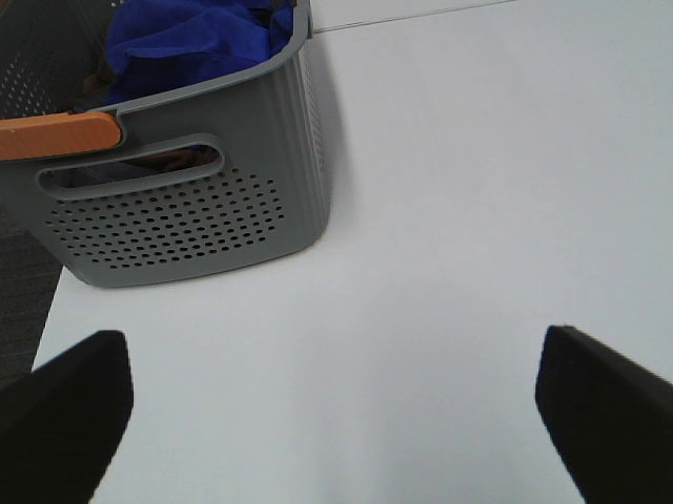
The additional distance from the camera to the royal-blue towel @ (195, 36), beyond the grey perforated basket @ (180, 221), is seventeen centimetres.
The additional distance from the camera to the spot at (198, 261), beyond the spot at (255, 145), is eight centimetres.
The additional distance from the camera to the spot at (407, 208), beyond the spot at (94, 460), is thirty-seven centimetres.
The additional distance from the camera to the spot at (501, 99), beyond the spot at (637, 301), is seventeen centimetres.
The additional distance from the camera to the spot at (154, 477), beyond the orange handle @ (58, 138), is five centimetres.
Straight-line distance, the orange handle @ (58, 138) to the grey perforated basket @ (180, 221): ten centimetres.
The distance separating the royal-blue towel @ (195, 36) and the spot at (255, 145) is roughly twenty-seven centimetres.
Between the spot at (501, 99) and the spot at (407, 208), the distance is eighteen centimetres.
